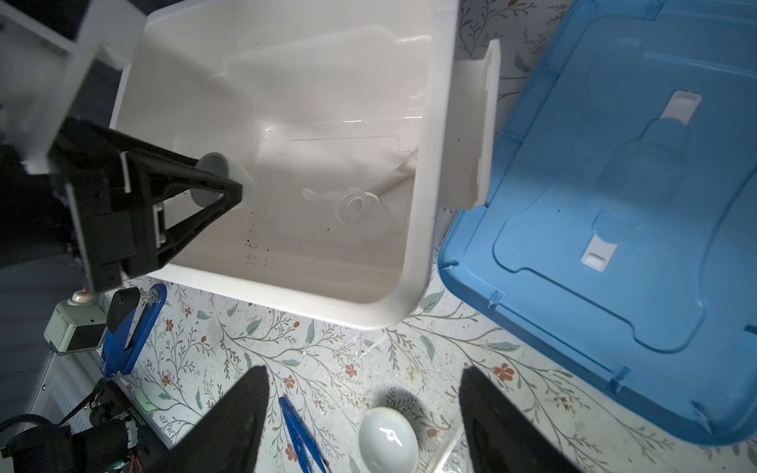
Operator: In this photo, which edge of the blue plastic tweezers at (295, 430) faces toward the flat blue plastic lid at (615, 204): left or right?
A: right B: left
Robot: A
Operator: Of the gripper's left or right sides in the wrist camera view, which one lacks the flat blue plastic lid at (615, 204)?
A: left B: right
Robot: A
